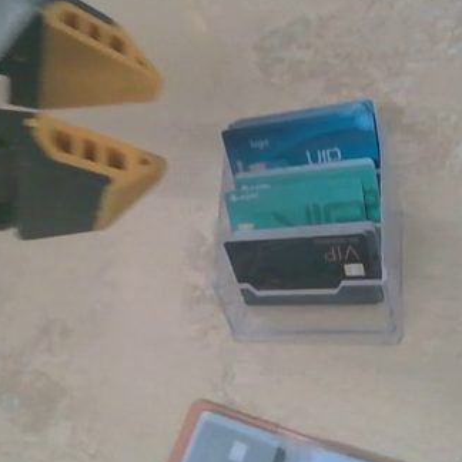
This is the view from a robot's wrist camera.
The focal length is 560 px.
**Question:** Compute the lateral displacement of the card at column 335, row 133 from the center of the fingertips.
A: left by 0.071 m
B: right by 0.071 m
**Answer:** B

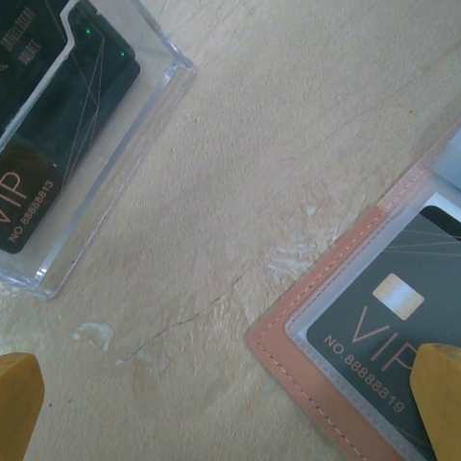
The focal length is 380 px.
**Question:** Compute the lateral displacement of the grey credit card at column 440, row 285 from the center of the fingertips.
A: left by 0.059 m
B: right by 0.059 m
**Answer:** B

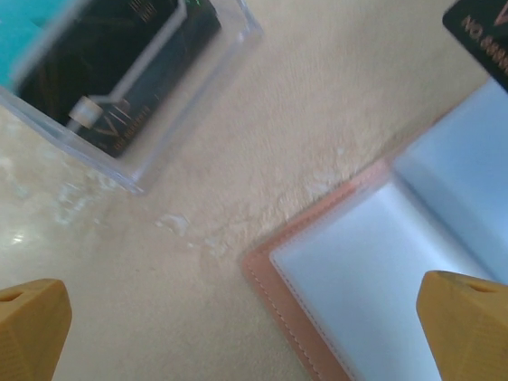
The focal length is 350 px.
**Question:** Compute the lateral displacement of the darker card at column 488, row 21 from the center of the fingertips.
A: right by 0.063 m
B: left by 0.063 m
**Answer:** A

